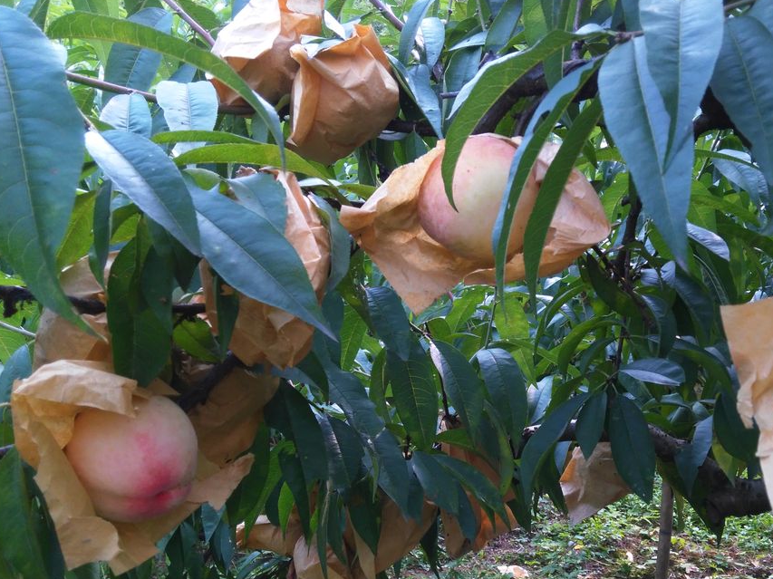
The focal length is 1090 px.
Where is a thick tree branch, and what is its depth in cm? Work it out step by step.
Location: (707, 476)
Edges: (528, 427), (769, 508)
Size in the image = √((769 - 528)² + (508 - 427)²) = 254 px
True size ≈ 28.2 cm
Distance = focal length × true size / size in the image = 1090 × 28.2 / 254 = 121.0 cm
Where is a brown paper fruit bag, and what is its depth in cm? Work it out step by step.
Location: (437, 261)
Edges: (358, 240), (606, 219)
Size in the image = √((606 - 358)² + (240 - 219)²) = 249 px
True size ≈ 14.6 cm
Distance = focal length × true size / size in the image = 1090 × 14.6 / 249 = 63.9 cm
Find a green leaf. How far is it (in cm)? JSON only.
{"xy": [15, 140], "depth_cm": 44.6}
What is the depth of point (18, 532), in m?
0.622
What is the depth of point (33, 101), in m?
0.458
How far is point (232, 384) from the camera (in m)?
0.694
